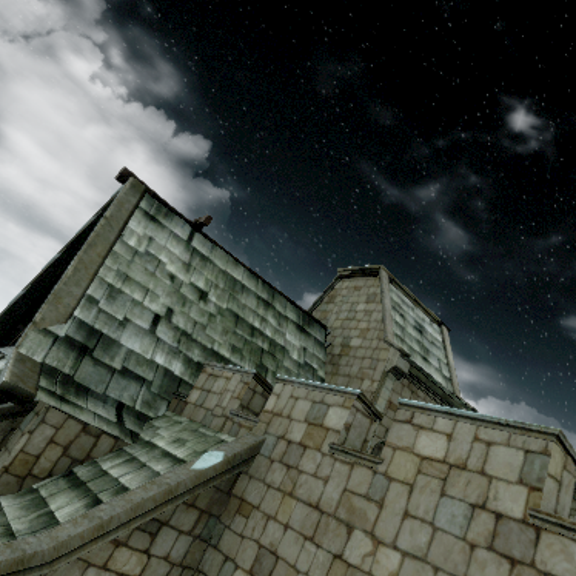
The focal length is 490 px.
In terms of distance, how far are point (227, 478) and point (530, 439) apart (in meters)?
5.06

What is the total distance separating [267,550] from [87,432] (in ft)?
15.0

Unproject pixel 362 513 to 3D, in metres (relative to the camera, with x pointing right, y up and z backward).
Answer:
(1.01, -2.86, -6.61)

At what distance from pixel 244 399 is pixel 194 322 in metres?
4.39

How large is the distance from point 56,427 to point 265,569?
16.1 feet

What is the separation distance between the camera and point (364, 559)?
6.23 metres

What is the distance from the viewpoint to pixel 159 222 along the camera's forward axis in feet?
49.6

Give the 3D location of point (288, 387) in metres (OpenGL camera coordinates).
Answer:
(0.09, -1.80, -9.38)

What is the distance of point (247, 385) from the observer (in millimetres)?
10519

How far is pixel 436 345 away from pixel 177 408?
35.3 feet

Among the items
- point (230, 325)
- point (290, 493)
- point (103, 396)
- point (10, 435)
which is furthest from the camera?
point (230, 325)

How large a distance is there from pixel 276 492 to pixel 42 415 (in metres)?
4.70

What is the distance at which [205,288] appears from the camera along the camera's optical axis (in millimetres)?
15211

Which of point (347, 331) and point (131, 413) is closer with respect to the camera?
point (131, 413)

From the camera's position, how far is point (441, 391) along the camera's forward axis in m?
16.5

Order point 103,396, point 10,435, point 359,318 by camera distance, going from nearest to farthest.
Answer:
point 10,435 < point 103,396 < point 359,318

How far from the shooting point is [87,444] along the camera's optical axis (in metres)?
10.4

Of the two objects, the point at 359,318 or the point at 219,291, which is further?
the point at 359,318

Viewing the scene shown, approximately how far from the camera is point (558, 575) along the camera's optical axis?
4553 millimetres

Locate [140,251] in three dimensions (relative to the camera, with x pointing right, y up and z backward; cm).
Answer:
(-386, 102, -1406)

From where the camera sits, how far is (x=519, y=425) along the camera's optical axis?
5525mm

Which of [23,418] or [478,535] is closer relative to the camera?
[478,535]

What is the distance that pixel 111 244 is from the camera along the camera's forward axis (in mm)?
13414
